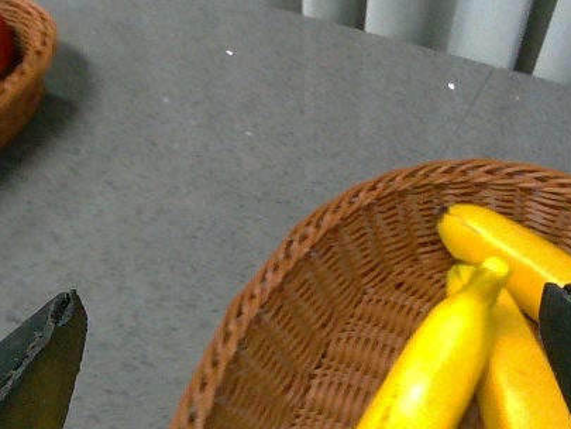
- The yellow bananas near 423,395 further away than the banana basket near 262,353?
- No.
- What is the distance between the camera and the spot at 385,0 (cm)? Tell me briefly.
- 54.7 cm.
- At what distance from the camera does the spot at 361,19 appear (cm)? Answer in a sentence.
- I'd estimate 60.3 cm.
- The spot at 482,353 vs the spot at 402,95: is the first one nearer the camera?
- Yes.
